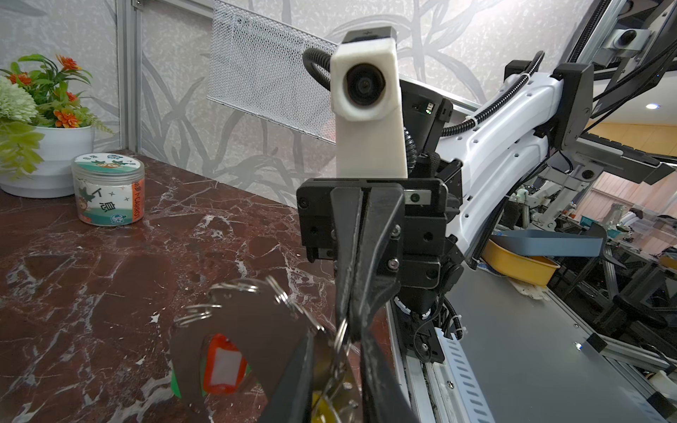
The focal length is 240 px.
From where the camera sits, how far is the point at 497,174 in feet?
1.138

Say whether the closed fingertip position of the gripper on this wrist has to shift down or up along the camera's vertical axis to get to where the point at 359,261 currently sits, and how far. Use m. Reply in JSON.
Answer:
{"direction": "up", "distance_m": 0.029}

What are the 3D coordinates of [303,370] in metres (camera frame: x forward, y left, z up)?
(0.073, 0.010, -0.046)

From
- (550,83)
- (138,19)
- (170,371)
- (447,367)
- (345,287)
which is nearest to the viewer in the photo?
(345,287)

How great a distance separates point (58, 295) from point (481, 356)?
589 mm

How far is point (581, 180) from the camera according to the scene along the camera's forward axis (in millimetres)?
664

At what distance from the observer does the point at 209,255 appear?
0.399m

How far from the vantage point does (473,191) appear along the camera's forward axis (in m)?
0.348

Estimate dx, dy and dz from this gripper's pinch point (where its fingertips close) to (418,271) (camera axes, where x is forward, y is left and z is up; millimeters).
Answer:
(72, -58, 11)

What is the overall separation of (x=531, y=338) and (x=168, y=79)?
103.2 centimetres

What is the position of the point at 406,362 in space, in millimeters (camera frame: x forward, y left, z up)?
(343, -100, -205)

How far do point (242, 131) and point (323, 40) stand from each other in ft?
1.015

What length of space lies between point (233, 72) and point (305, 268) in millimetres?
500

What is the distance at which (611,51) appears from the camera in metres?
0.530

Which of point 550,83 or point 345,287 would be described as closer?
point 345,287

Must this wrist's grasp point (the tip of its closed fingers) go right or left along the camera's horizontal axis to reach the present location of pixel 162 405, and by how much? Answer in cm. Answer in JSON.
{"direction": "left", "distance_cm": 15.9}

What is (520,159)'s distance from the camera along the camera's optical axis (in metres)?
0.341

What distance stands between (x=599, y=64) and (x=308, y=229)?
0.792m

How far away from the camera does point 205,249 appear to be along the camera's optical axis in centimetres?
40.6

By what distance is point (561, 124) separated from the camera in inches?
12.51

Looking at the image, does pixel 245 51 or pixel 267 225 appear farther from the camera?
pixel 245 51

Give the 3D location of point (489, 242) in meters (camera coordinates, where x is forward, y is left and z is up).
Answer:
(0.687, -0.441, -0.087)

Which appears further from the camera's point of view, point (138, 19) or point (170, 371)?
point (138, 19)

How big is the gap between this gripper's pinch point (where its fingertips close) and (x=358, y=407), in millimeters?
34

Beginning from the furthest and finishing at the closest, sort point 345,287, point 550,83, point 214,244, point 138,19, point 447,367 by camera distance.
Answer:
point 138,19 > point 214,244 > point 447,367 > point 550,83 > point 345,287

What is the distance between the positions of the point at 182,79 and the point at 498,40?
2.607ft

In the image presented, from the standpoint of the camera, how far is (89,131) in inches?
15.48
